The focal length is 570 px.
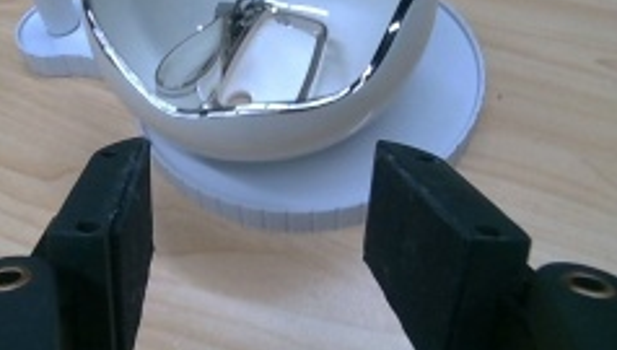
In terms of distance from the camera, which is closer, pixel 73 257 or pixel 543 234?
pixel 73 257

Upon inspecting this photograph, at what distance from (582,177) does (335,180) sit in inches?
4.05

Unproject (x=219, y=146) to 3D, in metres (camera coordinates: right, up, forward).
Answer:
(-0.033, 0.010, 0.204)

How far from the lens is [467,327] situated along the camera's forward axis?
0.08 meters

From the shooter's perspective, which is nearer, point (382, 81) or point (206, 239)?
point (382, 81)

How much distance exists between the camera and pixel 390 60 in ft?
0.64

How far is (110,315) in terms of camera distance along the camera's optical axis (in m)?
0.07

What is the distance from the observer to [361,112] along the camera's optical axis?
20.4cm

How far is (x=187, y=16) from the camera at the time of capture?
0.26m

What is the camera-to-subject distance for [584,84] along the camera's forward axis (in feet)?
0.94

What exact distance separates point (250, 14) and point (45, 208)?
0.443 feet

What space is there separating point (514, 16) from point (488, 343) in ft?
0.88

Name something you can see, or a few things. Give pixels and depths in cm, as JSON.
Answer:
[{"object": "clip", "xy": [244, 50], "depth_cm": 25.9}]

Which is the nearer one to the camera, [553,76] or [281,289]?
[281,289]

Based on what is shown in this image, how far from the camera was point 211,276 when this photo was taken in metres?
0.23

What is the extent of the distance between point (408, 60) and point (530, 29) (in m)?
0.14

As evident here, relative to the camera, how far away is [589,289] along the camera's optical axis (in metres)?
0.07

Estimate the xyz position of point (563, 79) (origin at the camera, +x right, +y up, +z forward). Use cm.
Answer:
(11.9, 4.6, 29.0)
